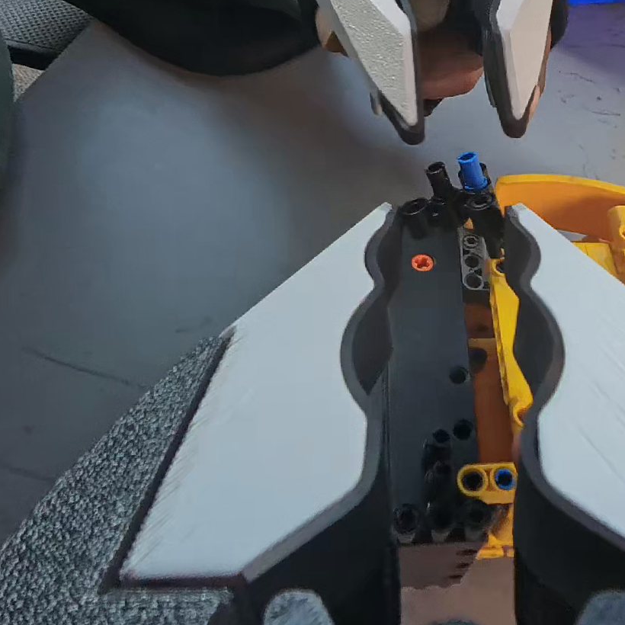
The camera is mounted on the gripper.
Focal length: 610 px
Prompt: how far away is the surface at (x=537, y=286) from the camera in this shot
In centimetres, please. Round it. Spell it out.
Response: ten centimetres

Prompt: How much is the distance from the surface at (x=221, y=8) to the surface at (x=578, y=395) in centimetres? Round it. Spell it out.
Response: thirty-two centimetres

Prompt: the depth at the surface at (x=610, y=501) in centimetres? Round it. Spell it out.
Response: seven centimetres

Prompt: Find the distance between the surface at (x=447, y=299) and the camera. In centimetres, please. Round it. Spell it out.
Response: sixteen centimetres

Prompt: What's the as-the-crow-flies distance from the surface at (x=447, y=299) to the surface at (x=88, y=119) in centimetres? Round it. Spell it out.
Response: twenty-two centimetres

Prompt: If I'm looking through this camera, how far away is the surface at (x=221, y=8) in centimetres? Round it. Spell it out.
Response: thirty-three centimetres

